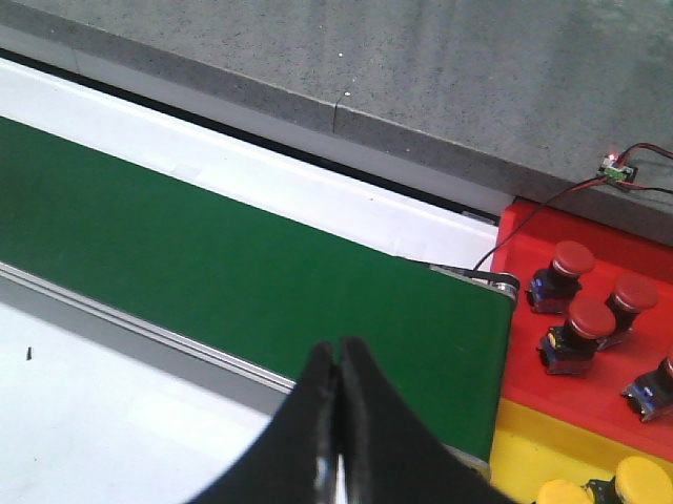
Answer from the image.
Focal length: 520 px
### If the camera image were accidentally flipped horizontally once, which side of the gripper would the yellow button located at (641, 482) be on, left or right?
left

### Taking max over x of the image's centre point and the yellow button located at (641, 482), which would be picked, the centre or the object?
the object

